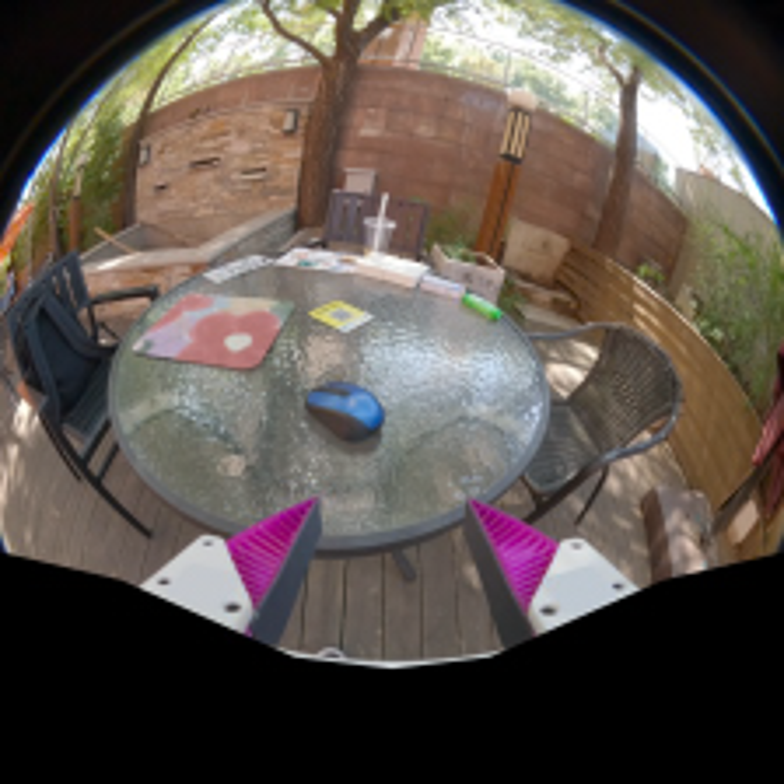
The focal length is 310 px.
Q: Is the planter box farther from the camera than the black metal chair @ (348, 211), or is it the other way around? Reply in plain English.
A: That's the planter box.
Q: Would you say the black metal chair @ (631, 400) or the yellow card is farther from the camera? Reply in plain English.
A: Farther: the black metal chair
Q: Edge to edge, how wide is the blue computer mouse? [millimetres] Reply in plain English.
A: Best guess: 53 mm.
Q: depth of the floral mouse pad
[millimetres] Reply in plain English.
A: 435 mm from the camera.
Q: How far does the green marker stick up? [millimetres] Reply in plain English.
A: It stands 24 mm high.
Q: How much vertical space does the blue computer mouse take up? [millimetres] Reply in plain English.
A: It stands 32 mm high.
